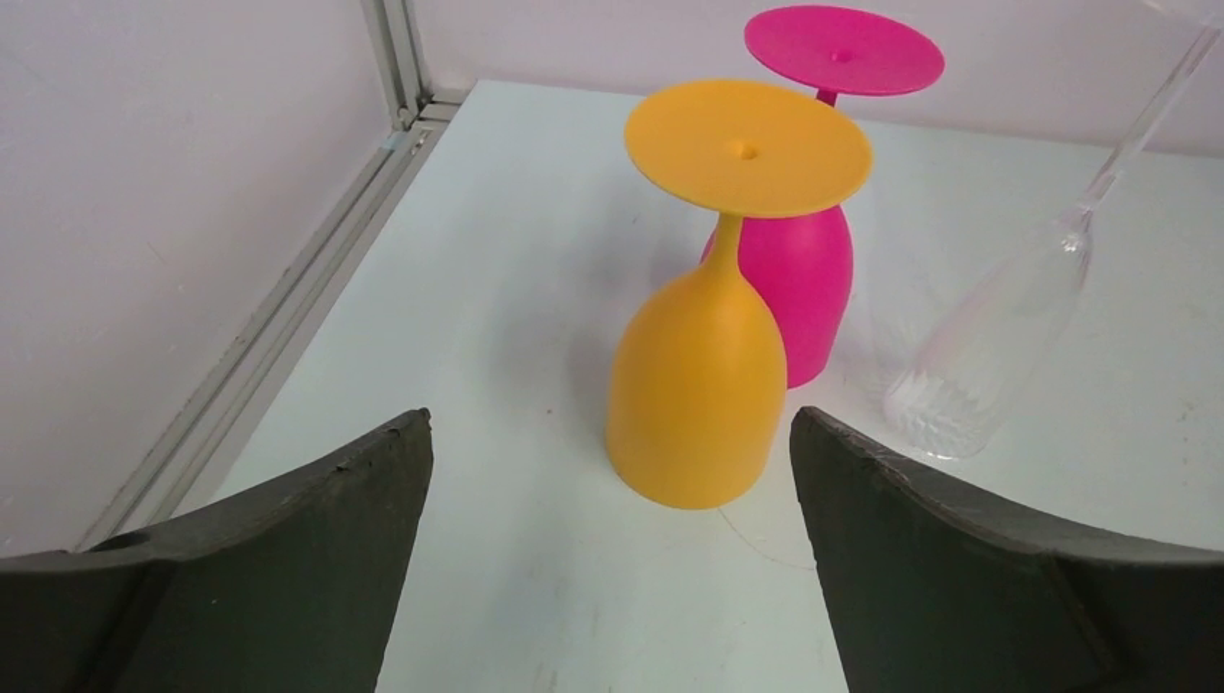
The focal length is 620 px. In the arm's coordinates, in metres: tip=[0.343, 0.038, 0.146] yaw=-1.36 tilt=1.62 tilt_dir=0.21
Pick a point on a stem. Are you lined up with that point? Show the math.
Stem: at (1171, 90)
Where the gripper would land, going straight down: (608, 627)
Offset right in the picture ≈ 0.172 m
Offset up in the picture ≈ 0.098 m
Picture right, in the arm's axes = (cos(yaw), sin(yaw)) = (cos(-1.36), sin(-1.36)) = (0.209, -0.978)
Picture up, in the arm's axes = (-sin(yaw), cos(yaw)) = (0.978, 0.209)
Move = offset right · picture right + offset up · picture up = 0.172 · (0.209, -0.978) + 0.098 · (0.978, 0.209) = (0.132, -0.148) m
Goal = tip + move = (0.343, 0.038) + (0.132, -0.148) = (0.475, -0.110) m
Distance to move = √(0.132² + (-0.148)²) = 0.198 m
Lined up (within 0.02 m)? 0.198 ≥ 0.02, so no
